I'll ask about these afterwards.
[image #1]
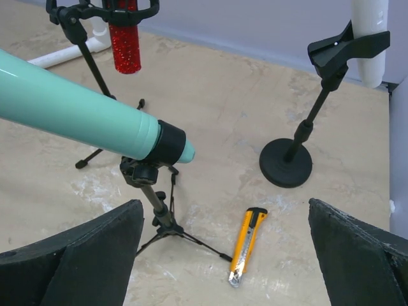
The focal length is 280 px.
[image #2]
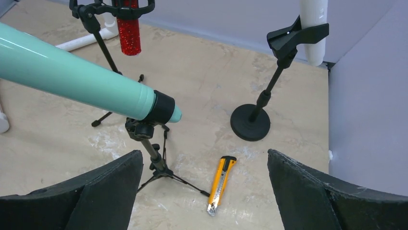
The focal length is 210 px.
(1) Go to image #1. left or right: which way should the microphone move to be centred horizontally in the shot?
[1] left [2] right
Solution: 1
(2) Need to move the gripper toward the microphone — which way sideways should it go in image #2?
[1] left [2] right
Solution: 2
